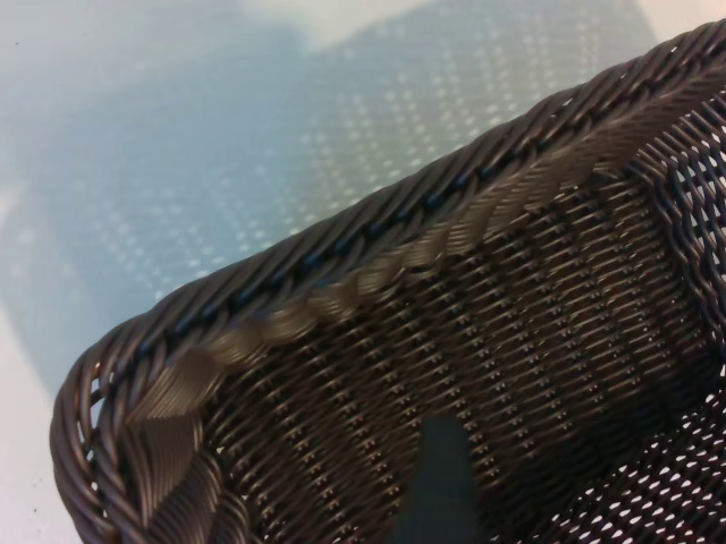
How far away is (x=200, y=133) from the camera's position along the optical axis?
0.484 feet

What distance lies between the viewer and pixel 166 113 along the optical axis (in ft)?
0.476

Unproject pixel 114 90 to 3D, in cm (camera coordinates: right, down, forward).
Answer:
(-6.2, -4.0, 14.2)

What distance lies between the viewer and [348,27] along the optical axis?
0.496 ft

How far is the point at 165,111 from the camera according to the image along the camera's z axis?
5.71 inches

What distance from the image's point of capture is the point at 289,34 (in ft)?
0.486

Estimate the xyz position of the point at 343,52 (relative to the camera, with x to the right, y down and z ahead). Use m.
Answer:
(-0.007, -0.053, 0.152)

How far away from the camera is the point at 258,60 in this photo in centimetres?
14.8

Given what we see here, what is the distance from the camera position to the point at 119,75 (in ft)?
0.465

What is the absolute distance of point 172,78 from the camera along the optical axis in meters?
0.144

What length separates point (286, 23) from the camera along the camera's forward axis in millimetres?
147
